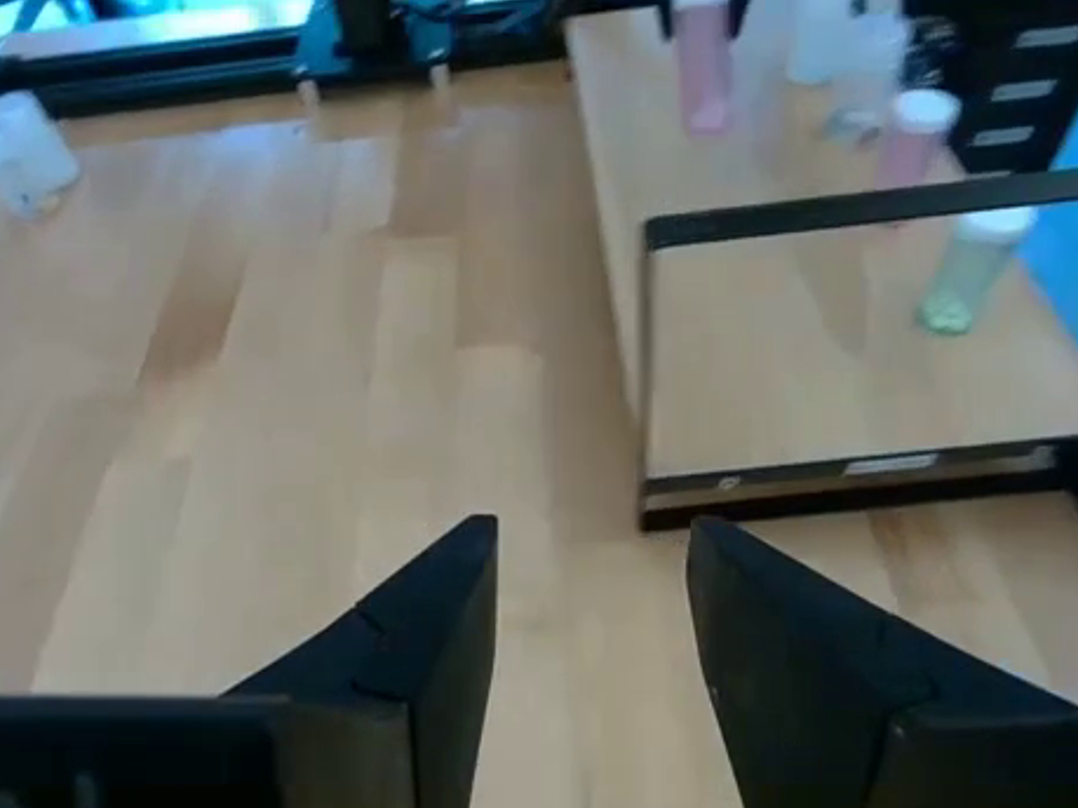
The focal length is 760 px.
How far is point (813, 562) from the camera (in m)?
0.34
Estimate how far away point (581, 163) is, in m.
0.53
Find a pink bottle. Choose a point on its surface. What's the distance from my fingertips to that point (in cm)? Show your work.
Where the fingertips would meet: at (598, 558), depth ≈ 11.0 cm
Pink bottle: at (926, 109), depth ≈ 34.7 cm
Ahead = object depth − fingertip depth = 34.7 − 11.0 = 23.7 cm
Right of the fingertips ≈ 17.3 cm
Down from the fingertips ≈ -16.5 cm
Straight-line distance = √(ahead² + right² + down²) = √(23.7² + 17.3² + (-16.5)²) = 33.7 cm
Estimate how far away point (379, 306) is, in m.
0.46
